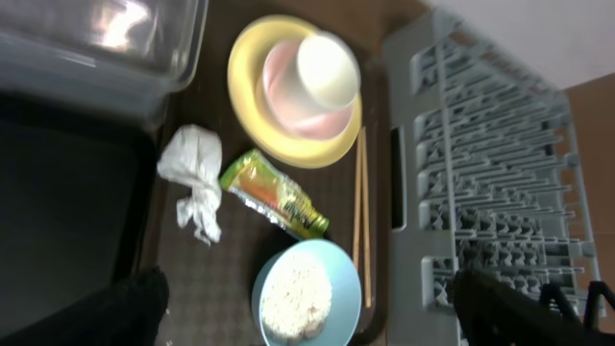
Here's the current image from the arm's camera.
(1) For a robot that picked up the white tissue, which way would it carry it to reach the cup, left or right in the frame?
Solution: right
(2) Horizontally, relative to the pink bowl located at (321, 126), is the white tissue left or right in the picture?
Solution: left
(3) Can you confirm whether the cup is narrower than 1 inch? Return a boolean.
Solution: false
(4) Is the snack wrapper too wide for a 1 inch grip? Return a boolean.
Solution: true
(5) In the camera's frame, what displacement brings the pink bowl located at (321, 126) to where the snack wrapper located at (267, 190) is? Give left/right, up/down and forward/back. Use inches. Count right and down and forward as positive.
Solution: -2.3, 2.8, -0.5
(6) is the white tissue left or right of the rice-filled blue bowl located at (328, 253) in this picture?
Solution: left
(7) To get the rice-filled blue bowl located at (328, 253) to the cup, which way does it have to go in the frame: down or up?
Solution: up
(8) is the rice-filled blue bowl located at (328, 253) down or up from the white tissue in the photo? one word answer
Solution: down
